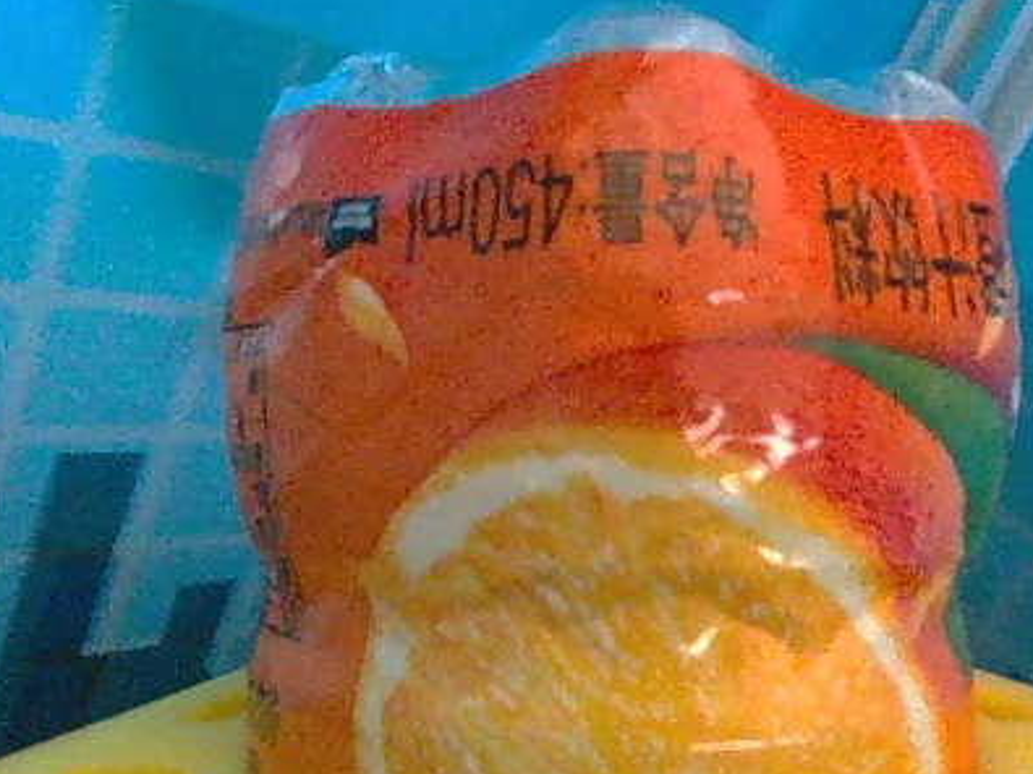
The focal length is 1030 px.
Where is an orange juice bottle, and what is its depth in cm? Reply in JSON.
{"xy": [626, 338], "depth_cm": 6.0}
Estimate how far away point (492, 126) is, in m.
0.065
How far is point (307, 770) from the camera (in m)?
0.061
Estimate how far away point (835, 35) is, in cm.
30.8
